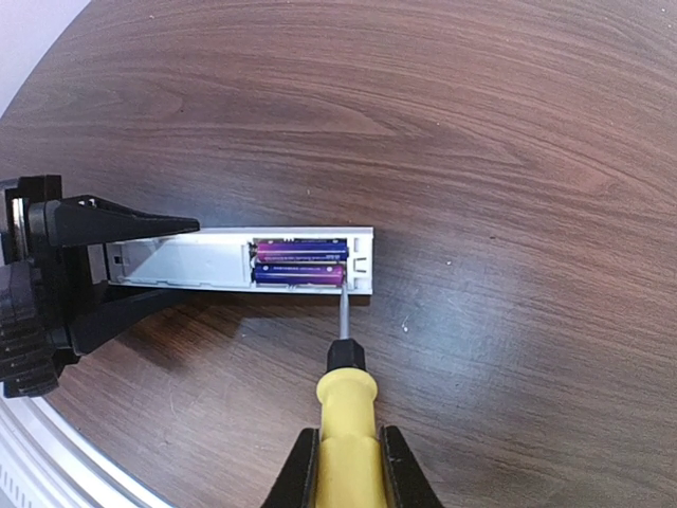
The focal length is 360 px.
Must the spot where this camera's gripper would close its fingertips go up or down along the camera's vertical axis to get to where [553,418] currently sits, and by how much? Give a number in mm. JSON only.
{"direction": "down", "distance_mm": 33}

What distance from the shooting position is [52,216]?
4.80 inches

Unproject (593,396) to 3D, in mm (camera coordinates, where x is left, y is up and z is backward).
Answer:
(-136, -78, -151)

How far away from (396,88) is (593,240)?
16.5cm

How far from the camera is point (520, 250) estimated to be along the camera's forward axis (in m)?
0.18

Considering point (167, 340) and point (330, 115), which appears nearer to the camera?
point (167, 340)

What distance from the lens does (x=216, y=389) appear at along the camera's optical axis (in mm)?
185

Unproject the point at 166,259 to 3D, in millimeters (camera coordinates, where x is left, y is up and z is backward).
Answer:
(91, -4, -169)

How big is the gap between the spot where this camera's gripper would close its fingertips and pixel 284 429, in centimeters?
9.6

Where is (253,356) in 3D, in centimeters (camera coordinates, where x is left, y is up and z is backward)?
(5.0, -5.8, -18.9)

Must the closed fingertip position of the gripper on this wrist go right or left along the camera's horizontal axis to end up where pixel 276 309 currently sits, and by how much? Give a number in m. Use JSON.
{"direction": "left", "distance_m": 0.039}

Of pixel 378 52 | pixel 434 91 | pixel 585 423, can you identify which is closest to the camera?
pixel 585 423

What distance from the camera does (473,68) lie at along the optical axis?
23.1 cm

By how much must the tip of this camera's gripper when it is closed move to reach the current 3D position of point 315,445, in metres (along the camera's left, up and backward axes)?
(0.008, 0.007, 0.013)

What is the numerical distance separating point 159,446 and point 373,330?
0.15 metres

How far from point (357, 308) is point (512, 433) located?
107mm

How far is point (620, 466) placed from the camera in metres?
0.13

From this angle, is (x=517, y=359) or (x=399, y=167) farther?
(x=399, y=167)

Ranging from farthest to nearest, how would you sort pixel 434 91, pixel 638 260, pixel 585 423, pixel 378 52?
pixel 378 52, pixel 434 91, pixel 638 260, pixel 585 423

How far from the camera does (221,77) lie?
0.27 m

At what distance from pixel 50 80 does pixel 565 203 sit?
613mm

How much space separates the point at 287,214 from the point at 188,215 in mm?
71

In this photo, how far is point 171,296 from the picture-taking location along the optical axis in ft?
0.56

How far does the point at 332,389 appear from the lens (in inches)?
3.85

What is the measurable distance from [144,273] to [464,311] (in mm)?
171

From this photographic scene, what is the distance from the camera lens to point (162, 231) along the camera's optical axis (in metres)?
0.16

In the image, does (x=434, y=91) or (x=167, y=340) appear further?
(x=434, y=91)
